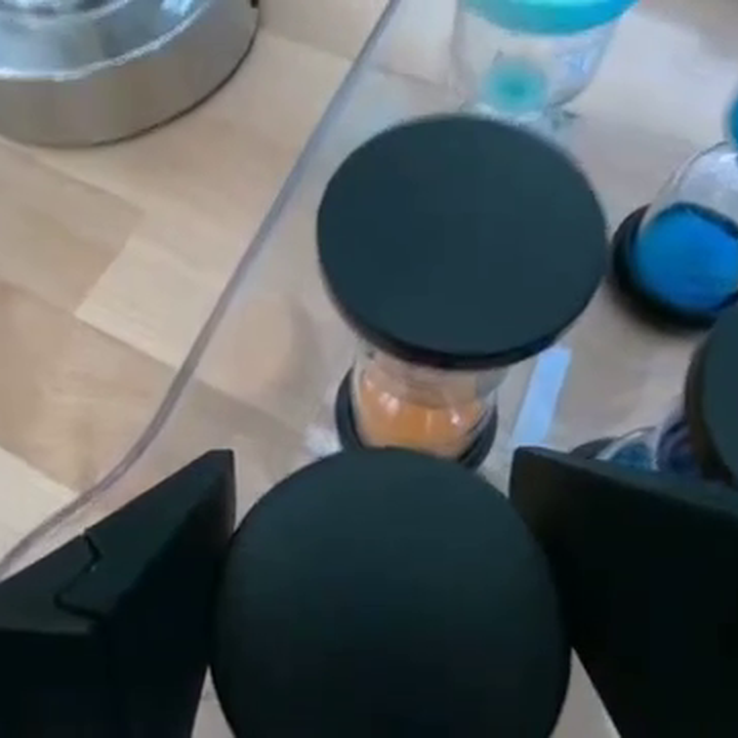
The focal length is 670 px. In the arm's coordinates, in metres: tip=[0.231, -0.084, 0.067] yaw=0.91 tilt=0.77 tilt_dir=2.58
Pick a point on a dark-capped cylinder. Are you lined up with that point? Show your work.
Dark-capped cylinder: pixel (382, 603)
Going straight down, the gripper lands at: (383, 479)
Error right in the picture ≈ 0.000 m
Error up in the picture ≈ -0.021 m
Picture right, in the arm's axes = (cos(yaw), sin(yaw)) = (cos(0.91), sin(0.91)) = (0.614, 0.790)
Picture up, in the arm's axes = (-sin(yaw), cos(yaw)) = (-0.790, 0.614)
Move = error right · picture right + error up · picture up = 0.000 · (0.614, 0.790) + (-0.021) · (-0.790, 0.614) = (0.017, -0.013) m
New position = tip + move = (0.231, -0.084) + (0.017, -0.013) = (0.248, -0.097) m
Distance to move = √(0.017² + (-0.013)²) = 0.021 m
Lined up (within 0.02 m)? 0.021 ≥ 0.02, so no
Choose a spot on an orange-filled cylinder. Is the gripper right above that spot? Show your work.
Orange-filled cylinder: pixel (456, 259)
Going straight down, the gripper lands at: (383, 479)
Error right in the picture ≈ 0.012 m
Error up in the picture ≈ 0.031 m
Picture right, in the arm's axes = (cos(yaw), sin(yaw)) = (cos(0.91), sin(0.91)) = (0.614, 0.790)
Picture up, in the arm's axes = (-sin(yaw), cos(yaw)) = (-0.790, 0.614)
Move = error right · picture right + error up · picture up = 0.012 · (0.614, 0.790) + 0.031 · (-0.790, 0.614) = (-0.017, 0.029) m
New position = tip + move = (0.231, -0.084) + (-0.017, 0.029) = (0.214, -0.055) m
Distance to move = √((-0.017)² + 0.029²) = 0.034 m
Lined up (within 0.02 m)? 0.034 ≥ 0.02, so no
